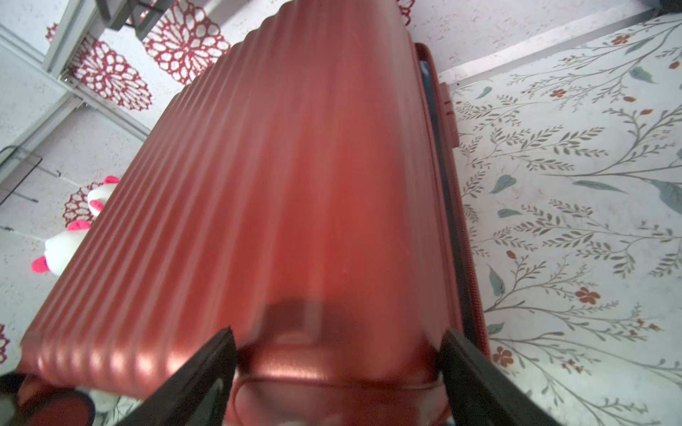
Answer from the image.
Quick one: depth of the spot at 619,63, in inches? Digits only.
11.6

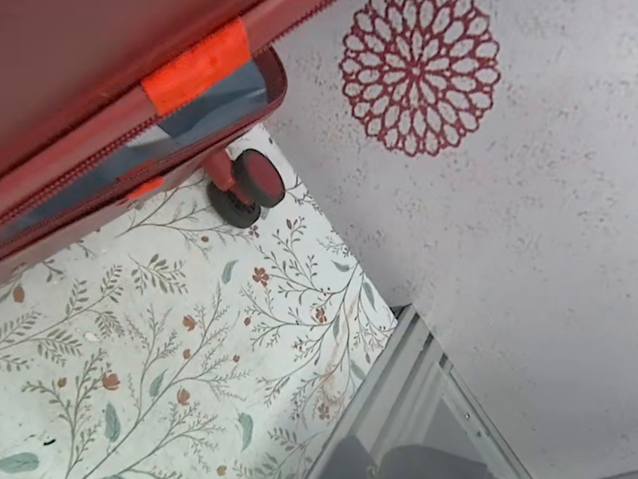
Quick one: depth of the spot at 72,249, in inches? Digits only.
16.0

